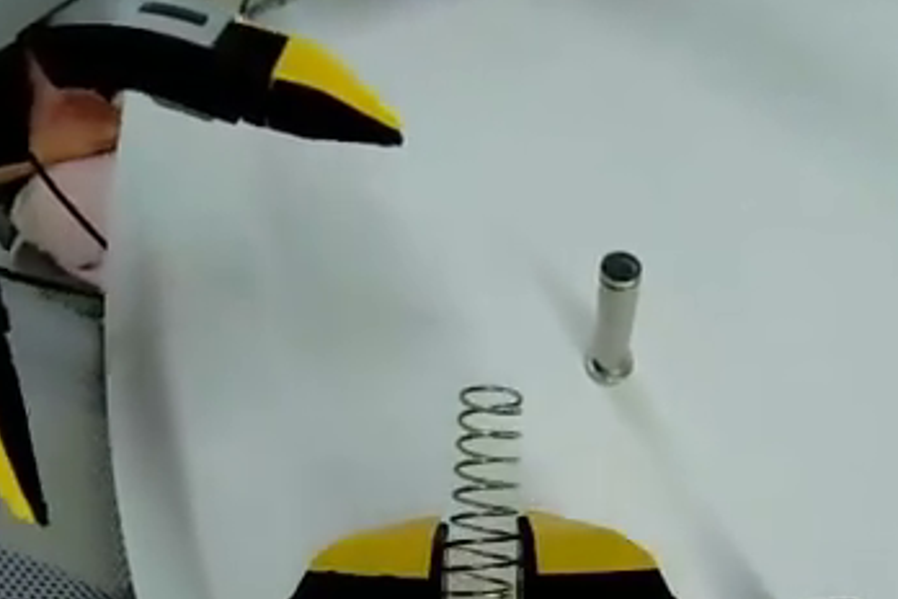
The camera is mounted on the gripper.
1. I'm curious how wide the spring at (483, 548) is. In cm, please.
2.0 cm
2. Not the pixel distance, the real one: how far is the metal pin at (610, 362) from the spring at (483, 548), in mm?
85 mm
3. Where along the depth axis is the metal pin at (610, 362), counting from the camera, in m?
0.181 m
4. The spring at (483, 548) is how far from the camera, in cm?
11.8 cm
